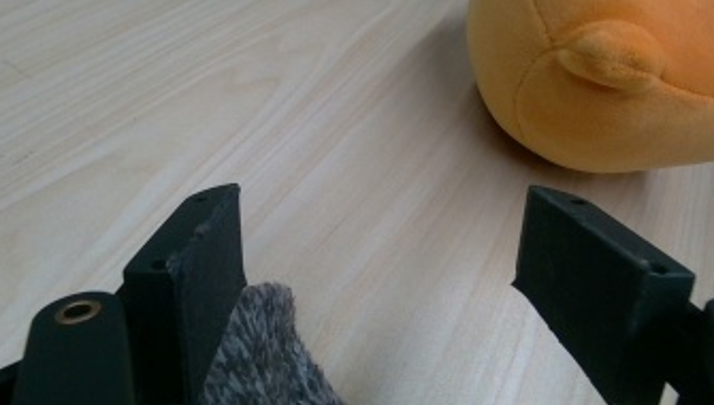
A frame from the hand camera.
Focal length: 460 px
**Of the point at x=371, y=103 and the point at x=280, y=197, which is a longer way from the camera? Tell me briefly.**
Probably the point at x=371, y=103.

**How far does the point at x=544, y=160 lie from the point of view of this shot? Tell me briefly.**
About 23 cm.

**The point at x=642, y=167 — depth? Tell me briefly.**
About 20 cm from the camera.

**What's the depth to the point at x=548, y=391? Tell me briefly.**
Estimated at 16 cm.

